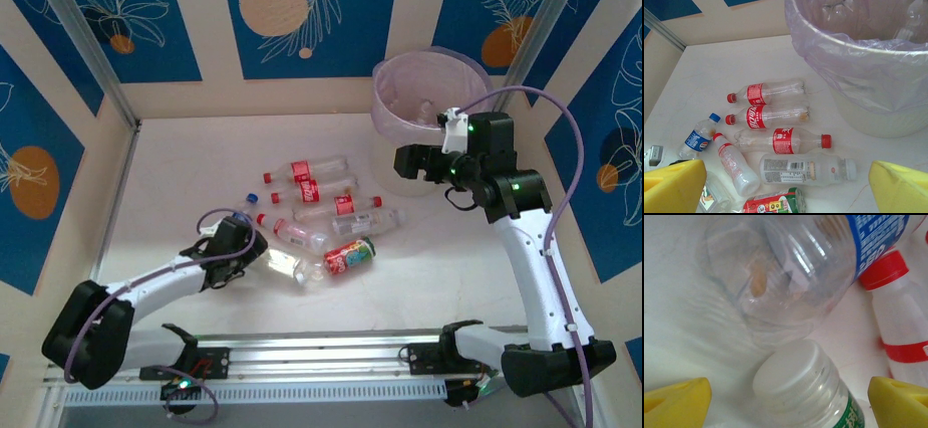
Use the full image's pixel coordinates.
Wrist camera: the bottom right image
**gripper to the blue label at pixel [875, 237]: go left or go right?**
right

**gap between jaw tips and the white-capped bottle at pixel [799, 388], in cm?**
1.9

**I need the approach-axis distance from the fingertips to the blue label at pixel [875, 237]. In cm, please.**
0.8

